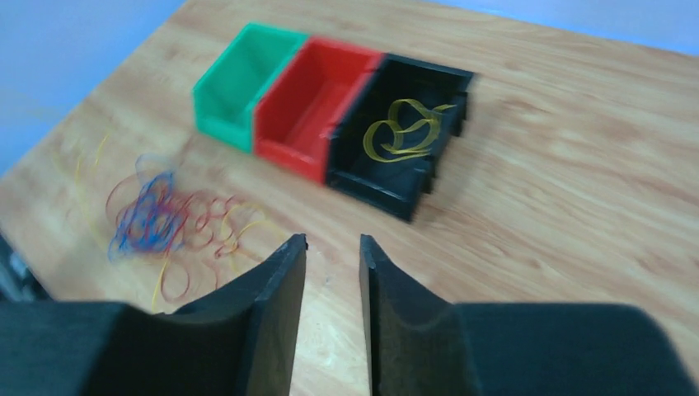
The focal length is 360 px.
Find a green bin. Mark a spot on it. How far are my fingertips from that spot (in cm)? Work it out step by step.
Where the fingertips would meet: at (331, 242), depth: about 14.9 cm
Green bin: at (232, 87), depth: about 55.1 cm
Forward = object depth - fingertip depth = 55.1 - 14.9 = 40.2 cm
Right of the fingertips: about -17.2 cm
Down from the fingertips: about -18.9 cm
Distance = sqrt(forward^2 + right^2 + down^2) = sqrt(40.2^2 + (-17.2)^2 + (-18.9)^2) = 47.6 cm
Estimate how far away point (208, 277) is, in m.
0.453
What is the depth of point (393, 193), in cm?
39.5
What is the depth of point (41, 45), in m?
0.655
